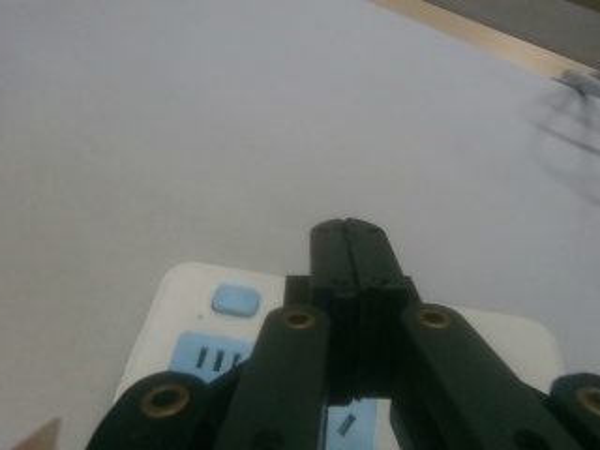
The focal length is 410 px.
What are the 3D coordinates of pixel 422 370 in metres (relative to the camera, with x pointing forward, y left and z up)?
(0.062, -0.019, -0.022)

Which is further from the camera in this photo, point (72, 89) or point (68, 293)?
point (72, 89)

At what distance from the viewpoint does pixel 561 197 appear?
26.2 centimetres

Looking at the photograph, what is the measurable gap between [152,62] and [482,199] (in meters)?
0.254

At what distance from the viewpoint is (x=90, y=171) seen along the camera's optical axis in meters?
0.237

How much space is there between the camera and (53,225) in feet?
0.699

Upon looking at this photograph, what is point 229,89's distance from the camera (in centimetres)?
29.6

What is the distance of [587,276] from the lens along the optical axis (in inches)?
8.89

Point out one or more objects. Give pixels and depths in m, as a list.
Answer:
- blue button (235, 300): 0.162 m
- power strip (192, 285): 0.167 m

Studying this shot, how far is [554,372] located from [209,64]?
29.1cm

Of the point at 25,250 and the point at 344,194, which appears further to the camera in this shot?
the point at 344,194

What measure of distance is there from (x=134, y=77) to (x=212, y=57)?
0.062 metres

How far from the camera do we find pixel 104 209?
222mm

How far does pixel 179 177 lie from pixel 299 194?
71 mm

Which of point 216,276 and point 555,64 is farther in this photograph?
point 555,64

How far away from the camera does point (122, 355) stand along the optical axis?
0.177 meters

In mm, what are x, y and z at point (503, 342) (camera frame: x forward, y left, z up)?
(165, -84, -48)

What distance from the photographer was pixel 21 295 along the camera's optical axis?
18.9 centimetres
